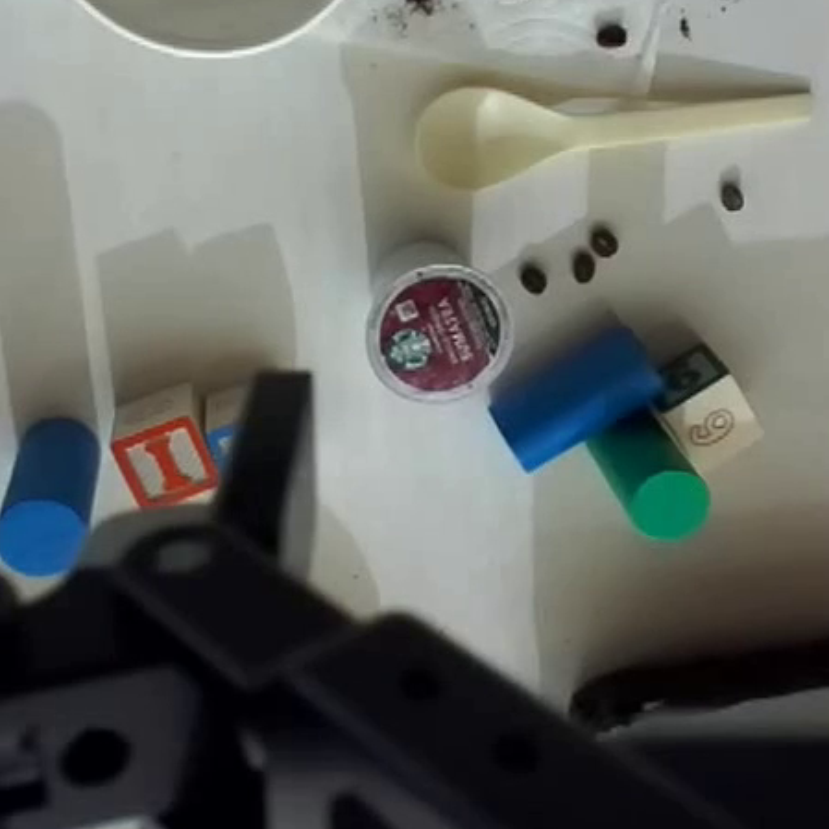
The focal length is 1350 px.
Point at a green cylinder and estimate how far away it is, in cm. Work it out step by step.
Position in the image: (660, 490)
Opposite edges: (618, 421), (687, 534)
Span in pixels = sqrt((687 - 618)^2 + (534 - 421)^2) = 132 px
Physical span: about 4.7 cm
Distance = focal length * physical span / span in pixels = 1350 * 4.7 / 132 = 48.1 cm
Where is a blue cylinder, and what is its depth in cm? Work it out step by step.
Position in the image: (562, 407)
Opposite edges: (504, 439), (645, 356)
Span in pixels = sqrt((645 - 504)^2 + (439 - 356)^2) = 164 px
Physical span: about 5.9 cm
Distance = focal length * physical span / span in pixels = 1350 * 5.9 / 164 = 48.6 cm
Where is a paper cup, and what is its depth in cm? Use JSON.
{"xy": [192, 4], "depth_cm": 37.4}
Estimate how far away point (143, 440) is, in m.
0.461
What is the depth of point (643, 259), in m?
0.498
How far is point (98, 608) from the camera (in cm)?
11.5
